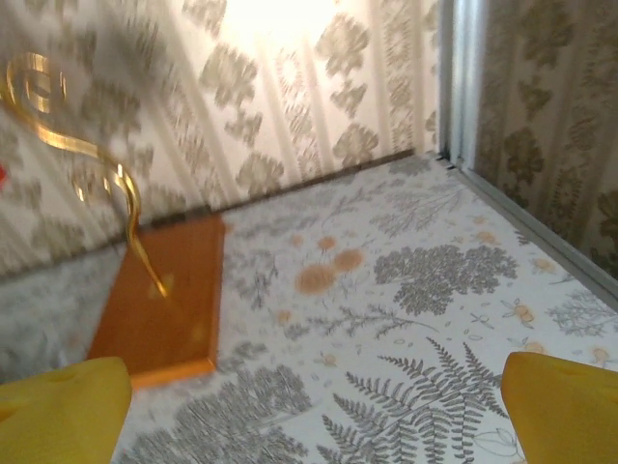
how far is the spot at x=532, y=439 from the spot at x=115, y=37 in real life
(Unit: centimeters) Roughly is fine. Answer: ~47 cm
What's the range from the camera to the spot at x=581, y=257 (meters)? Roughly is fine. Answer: ~0.37 m
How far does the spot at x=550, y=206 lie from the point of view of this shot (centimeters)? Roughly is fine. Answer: ~42 cm
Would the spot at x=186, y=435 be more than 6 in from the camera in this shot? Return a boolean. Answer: True
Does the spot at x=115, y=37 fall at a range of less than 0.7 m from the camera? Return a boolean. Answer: True
